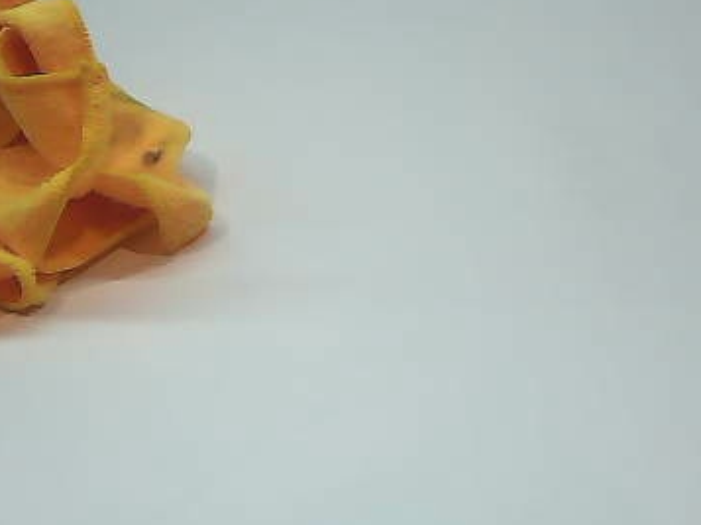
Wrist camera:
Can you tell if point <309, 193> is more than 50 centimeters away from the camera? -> no
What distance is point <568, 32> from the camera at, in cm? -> roughly 49.6 centimeters
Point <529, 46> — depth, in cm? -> roughly 48.4 centimeters
